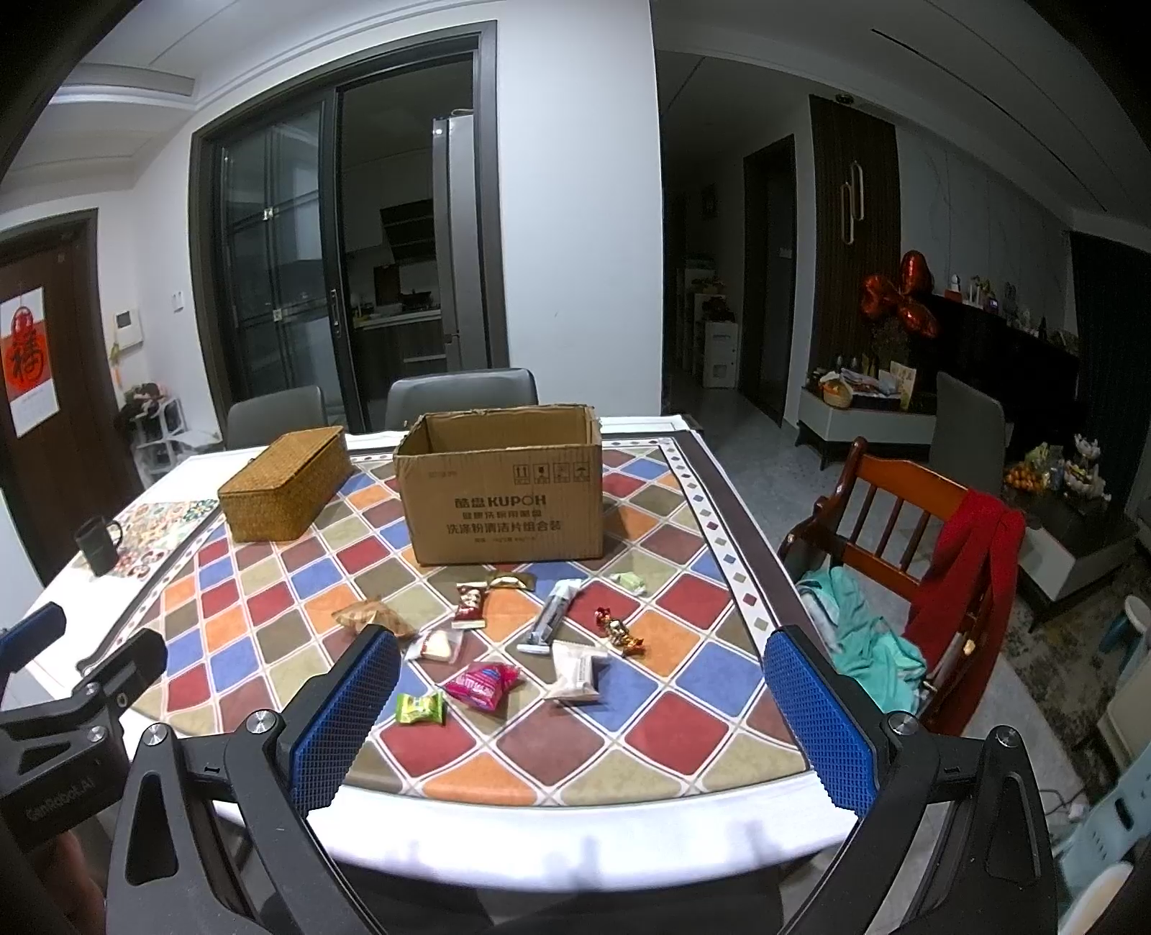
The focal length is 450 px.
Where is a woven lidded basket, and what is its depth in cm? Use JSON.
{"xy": [285, 482], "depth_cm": 55.5}
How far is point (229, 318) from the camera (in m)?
1.53
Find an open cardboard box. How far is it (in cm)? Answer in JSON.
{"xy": [504, 490], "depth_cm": 47.6}
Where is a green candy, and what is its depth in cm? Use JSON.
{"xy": [421, 709], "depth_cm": 33.2}
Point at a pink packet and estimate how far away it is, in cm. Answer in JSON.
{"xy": [480, 684], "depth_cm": 33.5}
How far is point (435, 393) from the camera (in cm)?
98.9
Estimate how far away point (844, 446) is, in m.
2.34
